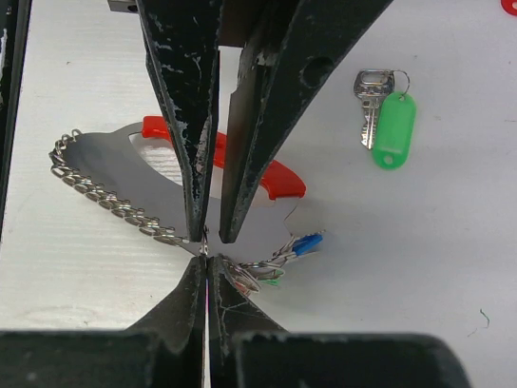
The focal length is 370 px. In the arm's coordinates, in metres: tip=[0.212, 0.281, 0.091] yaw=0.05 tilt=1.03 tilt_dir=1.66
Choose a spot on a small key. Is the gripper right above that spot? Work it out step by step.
Small key: at (374, 85)
Spot straight below the gripper: (217, 267)
Offset right in the picture ≈ 0.101 m
Offset up in the picture ≈ 0.115 m
Picture right, in the arm's axes = (cos(yaw), sin(yaw)) = (cos(0.05), sin(0.05)) = (0.999, 0.050)
Picture up, in the arm's axes = (-sin(yaw), cos(yaw)) = (-0.050, 0.999)
Move = offset right * picture right + offset up * picture up = 0.101 * (0.999, 0.050) + 0.115 * (-0.050, 0.999) = (0.095, 0.120) m
Target = tip + move = (0.212, 0.281) + (0.095, 0.120) = (0.307, 0.401) m
Distance to move = sqrt(0.095^2 + 0.120^2) = 0.153 m
Lined up (within 0.02 m)? 0.153 >= 0.02, so no
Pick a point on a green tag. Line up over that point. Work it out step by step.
Green tag: at (397, 113)
Spot straight below the gripper: (217, 267)
Offset right in the picture ≈ 0.112 m
Offset up in the picture ≈ 0.094 m
Picture right, in the arm's axes = (cos(yaw), sin(yaw)) = (cos(0.05), sin(0.05)) = (0.999, 0.050)
Picture up, in the arm's axes = (-sin(yaw), cos(yaw)) = (-0.050, 0.999)
Move = offset right * picture right + offset up * picture up = 0.112 * (0.999, 0.050) + 0.094 * (-0.050, 0.999) = (0.107, 0.100) m
Target = tip + move = (0.212, 0.281) + (0.107, 0.100) = (0.319, 0.381) m
Distance to move = sqrt(0.107^2 + 0.100^2) = 0.146 m
Already lined up (within 0.02 m)? 0.146 >= 0.02, so no
